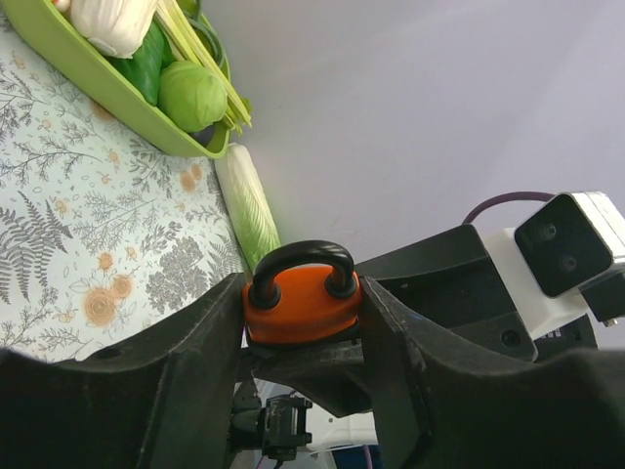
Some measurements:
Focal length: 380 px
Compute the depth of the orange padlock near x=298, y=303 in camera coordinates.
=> 13.6 centimeters or so.
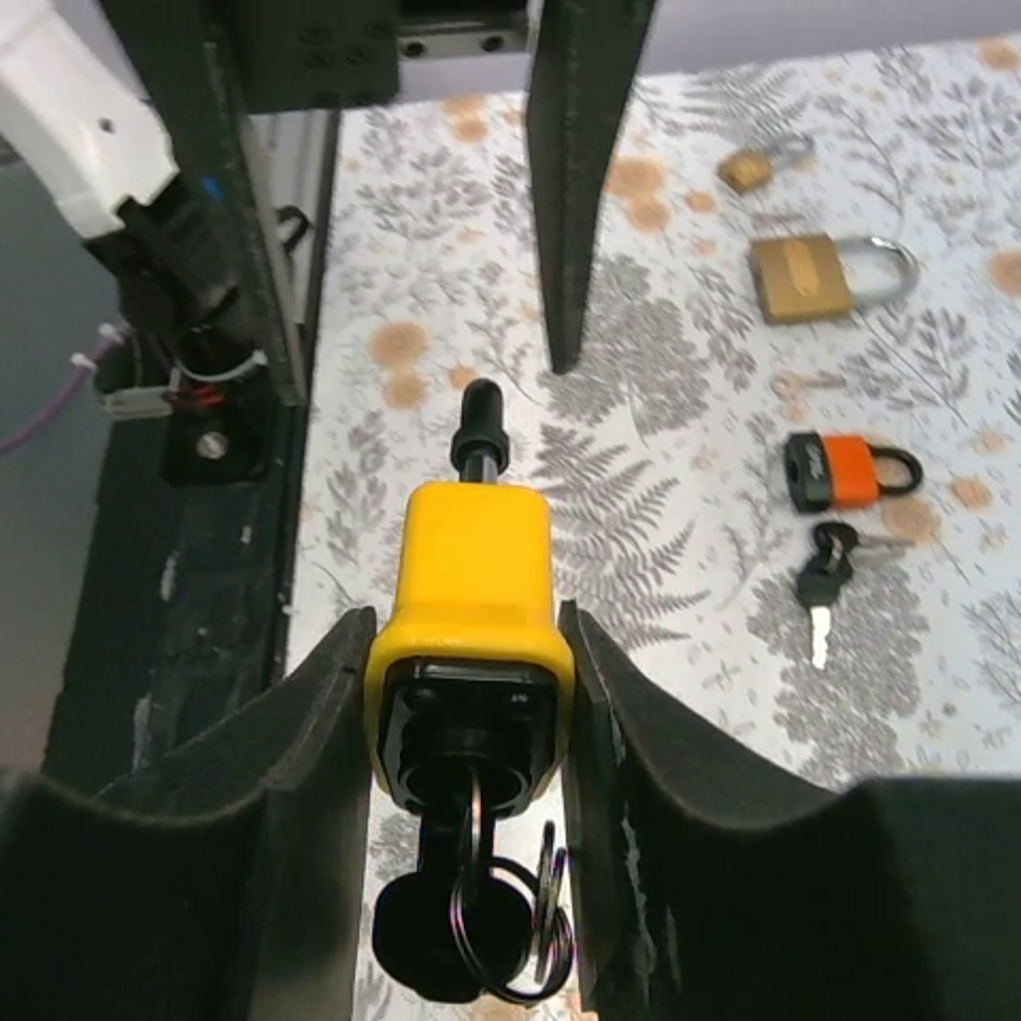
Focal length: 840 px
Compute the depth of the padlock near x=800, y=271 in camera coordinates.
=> 52.8 centimeters or so.
